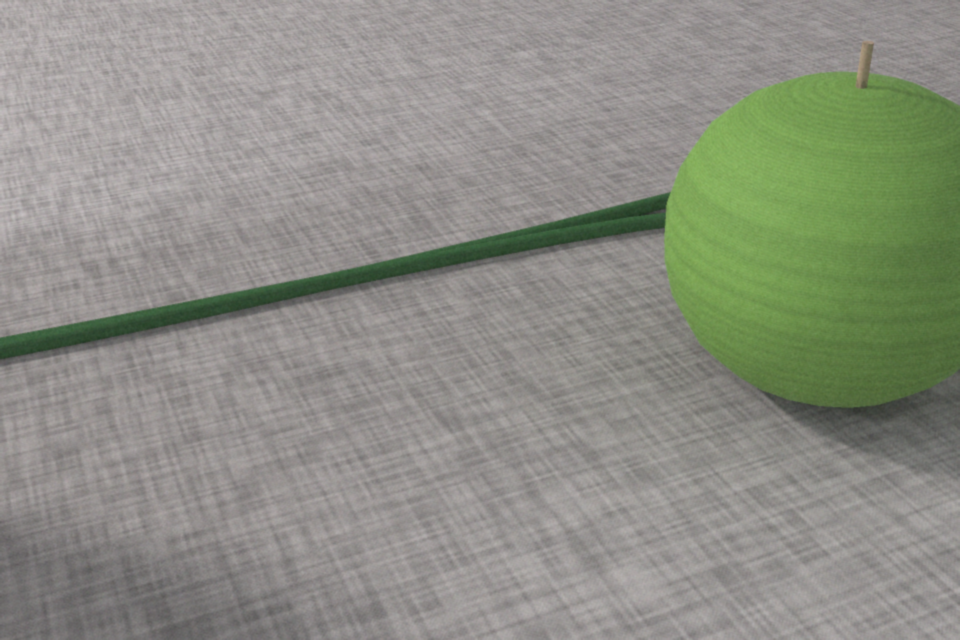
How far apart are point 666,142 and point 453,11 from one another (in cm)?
19.4

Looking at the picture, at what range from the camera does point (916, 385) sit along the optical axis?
0.27 m

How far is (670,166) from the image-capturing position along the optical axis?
1.372ft

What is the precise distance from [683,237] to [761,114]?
0.03 metres

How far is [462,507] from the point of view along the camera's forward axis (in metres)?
0.26

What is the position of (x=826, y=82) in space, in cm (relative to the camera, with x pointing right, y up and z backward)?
(7.9, 5.4, -26.8)

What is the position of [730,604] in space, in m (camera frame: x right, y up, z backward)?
(0.050, -0.056, -0.232)

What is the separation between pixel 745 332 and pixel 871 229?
0.04 m

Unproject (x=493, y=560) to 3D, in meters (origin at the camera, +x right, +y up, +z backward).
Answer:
(0.003, -0.050, -0.244)

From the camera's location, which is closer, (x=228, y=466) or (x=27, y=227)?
(x=228, y=466)

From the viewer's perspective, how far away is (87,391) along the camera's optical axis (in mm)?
301

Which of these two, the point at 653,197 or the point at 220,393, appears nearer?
the point at 220,393

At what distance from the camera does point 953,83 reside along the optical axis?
0.49m

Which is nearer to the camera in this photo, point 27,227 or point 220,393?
point 220,393

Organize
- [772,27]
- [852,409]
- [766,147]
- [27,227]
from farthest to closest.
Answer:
[772,27] > [27,227] > [852,409] > [766,147]

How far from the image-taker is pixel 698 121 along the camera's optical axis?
455mm

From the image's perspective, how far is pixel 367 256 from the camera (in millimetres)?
362

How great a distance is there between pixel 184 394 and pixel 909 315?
0.573 ft

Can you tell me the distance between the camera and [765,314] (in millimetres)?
256

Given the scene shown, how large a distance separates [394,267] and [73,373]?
0.312 feet

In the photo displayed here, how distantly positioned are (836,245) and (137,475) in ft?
0.54

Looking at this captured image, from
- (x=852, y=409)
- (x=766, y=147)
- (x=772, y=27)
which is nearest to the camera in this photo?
(x=766, y=147)

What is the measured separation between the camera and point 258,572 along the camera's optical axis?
0.24 meters
